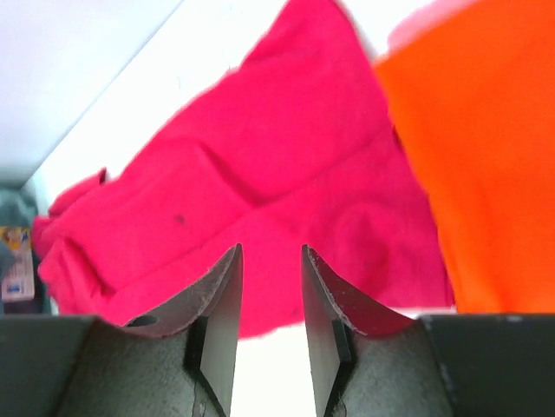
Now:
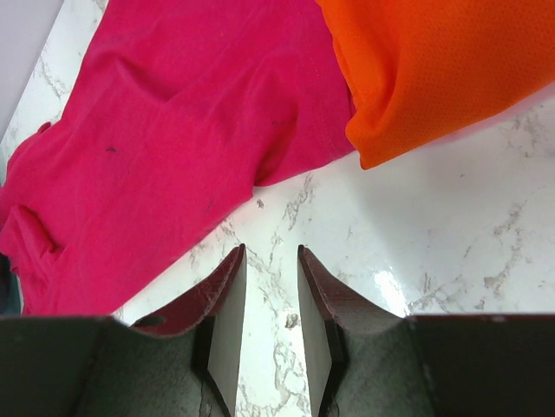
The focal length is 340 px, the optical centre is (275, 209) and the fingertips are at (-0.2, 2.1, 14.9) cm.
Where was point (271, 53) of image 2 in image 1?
[367, 198]
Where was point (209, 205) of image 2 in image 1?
[292, 312]
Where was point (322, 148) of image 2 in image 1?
[410, 298]
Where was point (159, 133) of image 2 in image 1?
[235, 222]
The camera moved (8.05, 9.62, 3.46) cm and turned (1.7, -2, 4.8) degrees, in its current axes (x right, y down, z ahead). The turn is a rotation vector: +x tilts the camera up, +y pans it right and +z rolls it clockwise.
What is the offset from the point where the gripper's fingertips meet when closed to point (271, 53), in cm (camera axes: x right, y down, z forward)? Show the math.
Same point in image 1: (367, 198)
Lens distortion: small
Without the rotation = (367, 198) rotated by (-1.7, 2, -4.8) degrees = (379, 200)
Disparity in y = 200 - 53 = 147 px
Pixels from centre = 200 - 209 = -9 px
Depth = (focal length × move down - pixels from centre × move ahead) / disparity = (340 × 9.62 - (-9) × 3.46) / 147 = (3270.8 - (-31.14)) / 147 = 3301.94 / 147 = 22.5 cm
Right of the camera = (x - centre x) × depth / focal length = (271 - 275) × 22.5 / 340 = -0.3 cm
Down from the camera = (y - centre y) × depth / focal length = (53 - 209) × 22.5 / 340 = -10.3 cm
From the fingertips = (right, down, depth) - fingertips = (-0.3, -10.3, 22.5) - (-0.2, 2.1, 14.9) = (-0.1, -12.4, 7.6) cm
Is that point where the fingertips would close? no
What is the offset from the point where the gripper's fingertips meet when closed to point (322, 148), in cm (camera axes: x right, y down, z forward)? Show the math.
Same point in image 1: (410, 298)
Lens distortion: small
Without the rotation = (410, 298) rotated by (-1.7, 2, -4.8) degrees = (433, 298)
Disparity in y = 298 - 148 = 150 px
Pixels from centre = 298 - 209 = 89 px
Depth = (focal length × move down - pixels from centre × move ahead) / disparity = (340 × 9.62 - 89 × 3.46) / 150 = (3270.8 - 307.94) / 150 = 2962.86 / 150 = 19.8 cm
Right of the camera = (x - centre x) × depth / focal length = (322 - 275) × 19.8 / 340 = 2.7 cm
Down from the camera = (y - centre y) × depth / focal length = (148 - 209) × 19.8 / 340 = -3.6 cm
From the fingertips = (right, down, depth) - fingertips = (2.7, -3.6, 19.8) - (-0.2, 2.1, 14.9) = (2.9, -5.7, 4.9) cm
Is that point where the fingertips would close? no
